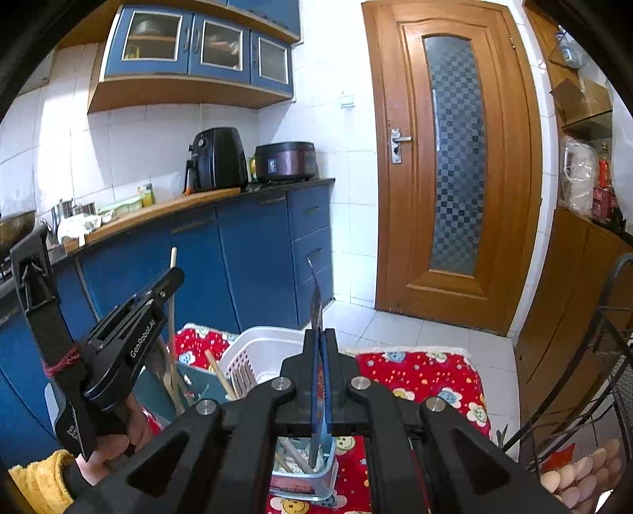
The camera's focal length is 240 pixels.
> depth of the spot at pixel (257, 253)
0.933 meters.
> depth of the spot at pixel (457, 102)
0.786 meters.
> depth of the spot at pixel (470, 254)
1.065 meters.
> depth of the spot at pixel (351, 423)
0.065 meters.
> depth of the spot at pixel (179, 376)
0.207 meters.
